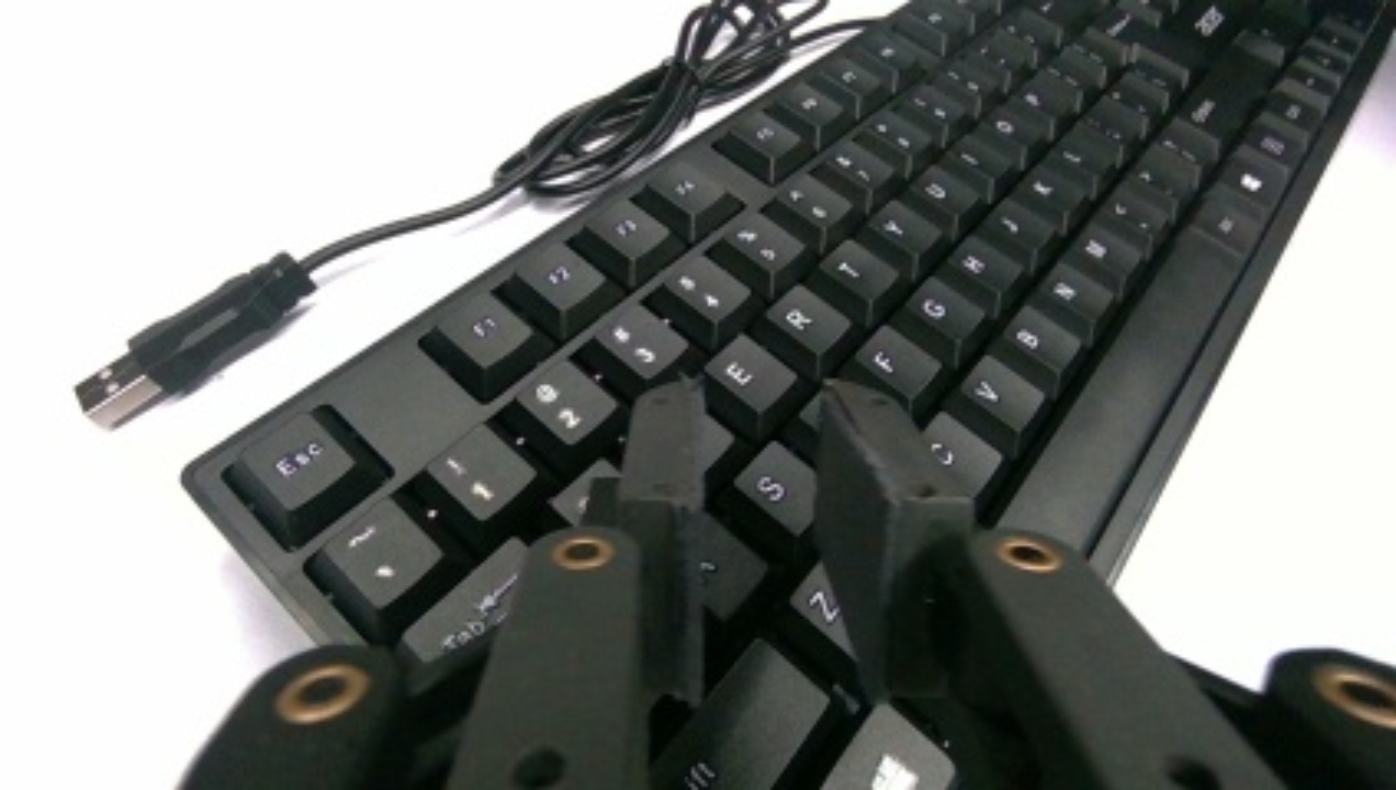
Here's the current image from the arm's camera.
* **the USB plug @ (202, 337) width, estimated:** 1.3 cm.
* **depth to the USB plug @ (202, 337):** 13.8 cm.
